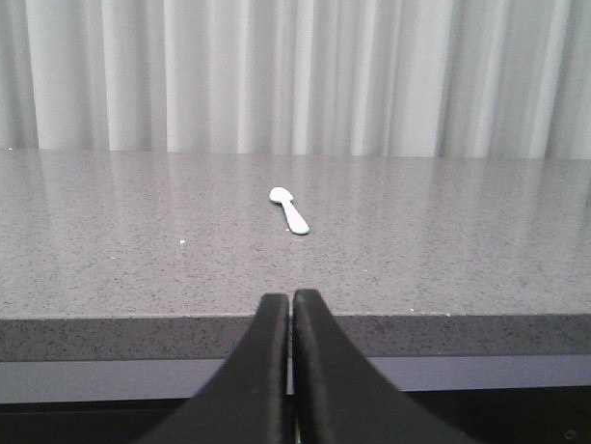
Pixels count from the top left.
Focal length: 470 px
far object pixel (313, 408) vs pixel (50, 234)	pixel (50, 234)
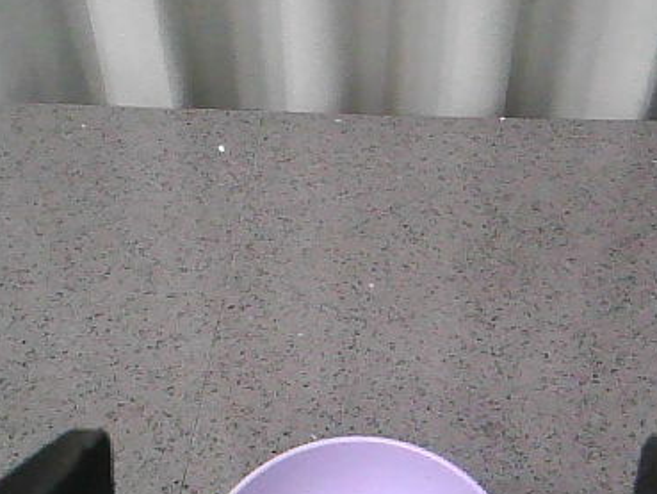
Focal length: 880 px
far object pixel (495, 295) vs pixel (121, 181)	pixel (121, 181)
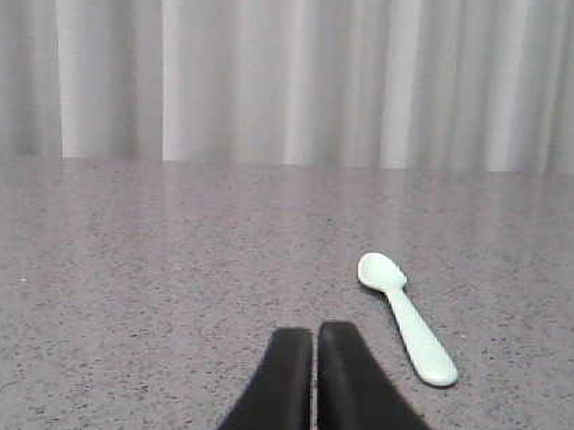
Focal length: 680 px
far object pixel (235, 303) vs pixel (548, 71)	pixel (548, 71)
